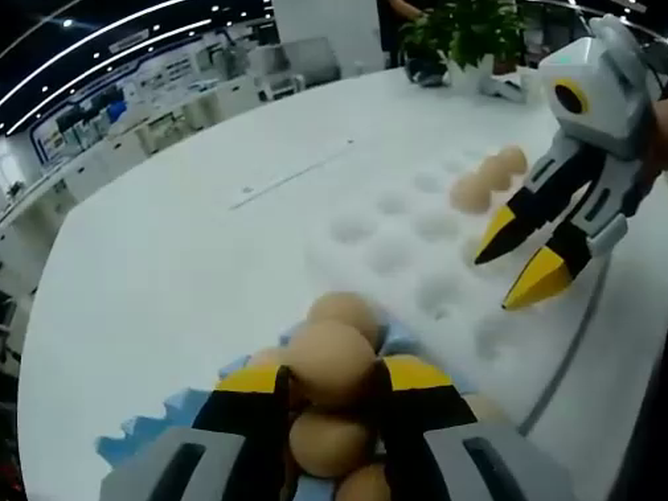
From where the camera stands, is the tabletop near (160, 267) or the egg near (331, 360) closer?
The egg.
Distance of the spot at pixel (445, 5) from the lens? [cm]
52.0 cm.
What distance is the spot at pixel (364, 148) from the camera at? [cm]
44.6 cm.
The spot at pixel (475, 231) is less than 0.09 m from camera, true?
No.
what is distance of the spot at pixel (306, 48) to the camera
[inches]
84.7 in.
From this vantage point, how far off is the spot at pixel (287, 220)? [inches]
13.0 in.
